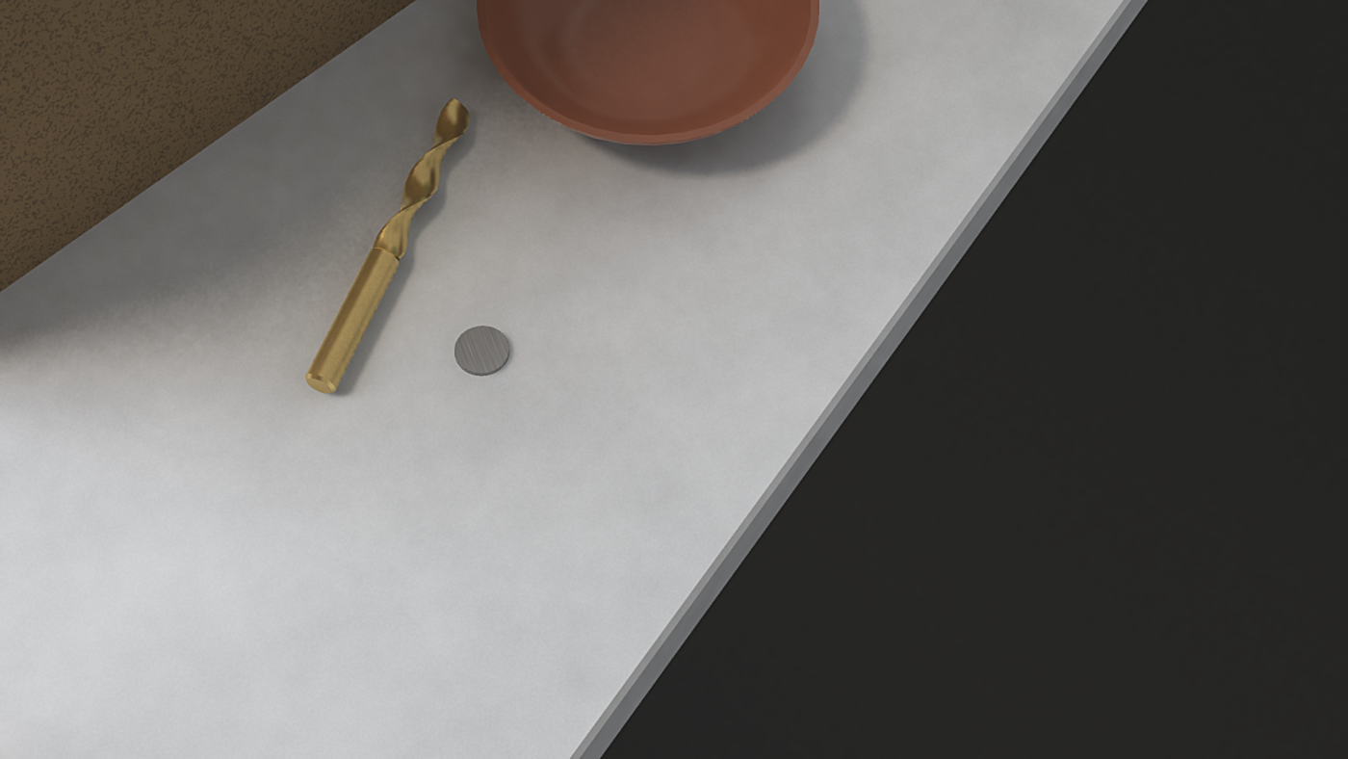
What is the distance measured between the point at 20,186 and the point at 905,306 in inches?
11.57

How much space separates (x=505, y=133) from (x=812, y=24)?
11.5cm

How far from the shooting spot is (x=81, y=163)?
660 mm

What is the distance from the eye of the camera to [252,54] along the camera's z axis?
688 mm

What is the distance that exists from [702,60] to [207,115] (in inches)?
6.91

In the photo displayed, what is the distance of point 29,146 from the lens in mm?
636

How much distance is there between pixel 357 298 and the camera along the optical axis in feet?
2.176

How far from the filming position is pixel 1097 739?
1.528m

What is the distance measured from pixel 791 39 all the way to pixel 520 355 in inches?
5.96

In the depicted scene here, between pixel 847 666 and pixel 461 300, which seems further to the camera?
pixel 847 666

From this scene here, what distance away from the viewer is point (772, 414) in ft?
2.157

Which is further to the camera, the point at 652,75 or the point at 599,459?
the point at 652,75

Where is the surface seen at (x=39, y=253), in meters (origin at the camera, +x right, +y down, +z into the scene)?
(-0.214, -0.042, 0.677)

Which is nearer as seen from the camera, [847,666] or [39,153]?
[39,153]

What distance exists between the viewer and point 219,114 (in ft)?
2.286

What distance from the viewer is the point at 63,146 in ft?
2.126

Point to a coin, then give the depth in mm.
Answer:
(481,351), 665 mm

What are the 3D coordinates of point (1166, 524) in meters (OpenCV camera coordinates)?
(0.397, 0.117, 1.614)
